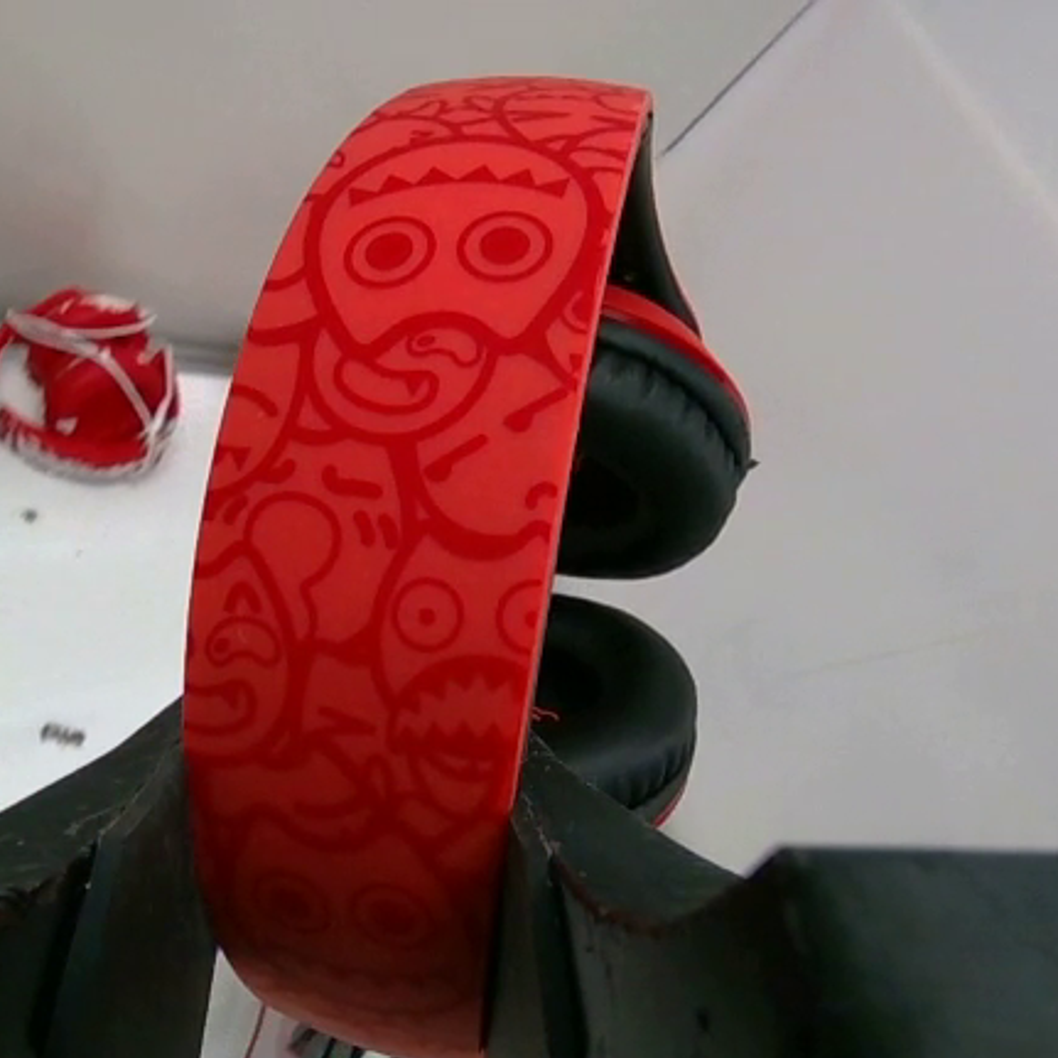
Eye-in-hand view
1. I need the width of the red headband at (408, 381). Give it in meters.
roughly 0.037 m
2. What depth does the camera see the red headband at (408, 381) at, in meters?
roughly 0.096 m
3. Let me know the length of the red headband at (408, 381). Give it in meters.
roughly 0.116 m
